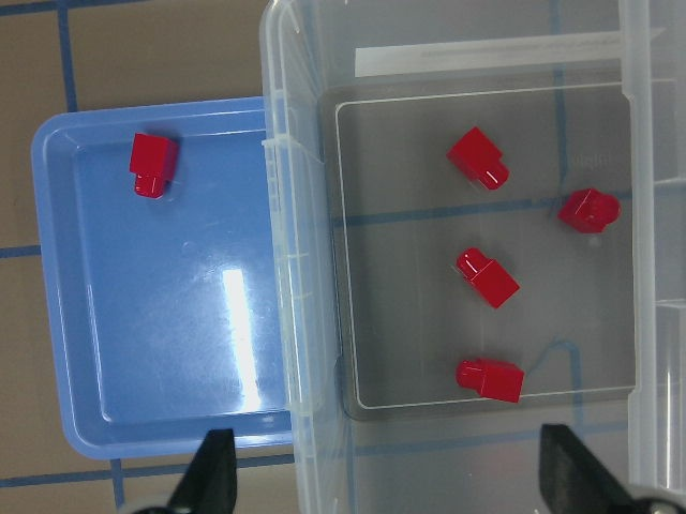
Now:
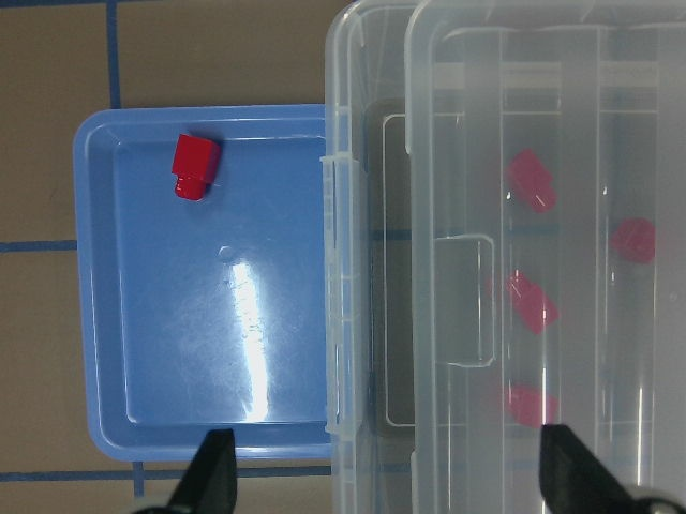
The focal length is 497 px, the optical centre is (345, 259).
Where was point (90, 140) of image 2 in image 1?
[47, 145]
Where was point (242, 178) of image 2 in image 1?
[201, 173]
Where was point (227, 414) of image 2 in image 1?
[202, 408]
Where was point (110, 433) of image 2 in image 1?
[86, 433]
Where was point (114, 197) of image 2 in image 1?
[75, 200]
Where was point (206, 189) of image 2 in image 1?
[165, 186]
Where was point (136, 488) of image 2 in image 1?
[116, 487]
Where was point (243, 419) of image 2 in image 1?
[218, 411]
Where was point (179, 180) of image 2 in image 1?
[138, 178]
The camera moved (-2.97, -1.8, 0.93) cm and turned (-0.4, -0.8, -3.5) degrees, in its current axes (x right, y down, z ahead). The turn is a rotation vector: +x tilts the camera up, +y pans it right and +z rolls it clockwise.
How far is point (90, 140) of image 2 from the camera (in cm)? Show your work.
In image 1: (47, 145)
Lens distortion: small
Without the rotation = (47, 145) rotated by (0.4, 0.8, 3.5) degrees = (63, 125)
Disparity in x = 63 − 90 = -27 px
Pixels from centre = 63 − 345 = -282 px
Depth = (focal length × move right − pixels from centre × move ahead) / disparity = (497 × (-2.97) − (-282) × 0.93) / (-27) = (-1476.09 − (-262.26)) / (-27) = -1213.83 / (-27) = 45.0 cm
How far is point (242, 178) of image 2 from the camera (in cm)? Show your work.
In image 1: (201, 173)
Lens distortion: small
Without the rotation = (201, 173) rotated by (0.4, 0.8, 3.5) degrees = (214, 161)
Disparity in x = 214 − 242 = -28 px
Pixels from centre = 214 − 345 = -131 px
Depth = (focal length × move right − pixels from centre × move ahead) / disparity = (497 × (-2.97) − (-131) × 0.93) / (-28) = (-1476.09 − (-121.83)) / (-28) = -1354.26 / (-28) = 48.4 cm
